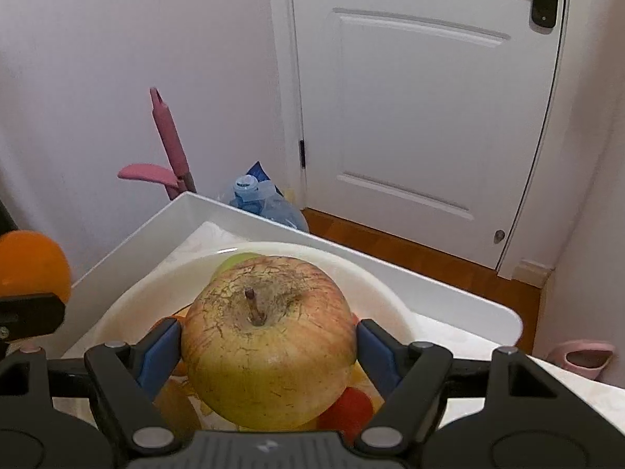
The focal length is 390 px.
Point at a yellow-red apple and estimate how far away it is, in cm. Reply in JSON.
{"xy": [267, 345], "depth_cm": 11.5}
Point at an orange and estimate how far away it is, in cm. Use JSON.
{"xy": [18, 267], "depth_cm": 14.5}
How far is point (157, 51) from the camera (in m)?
0.778
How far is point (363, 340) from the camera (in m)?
0.122
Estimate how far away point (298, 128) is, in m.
1.299
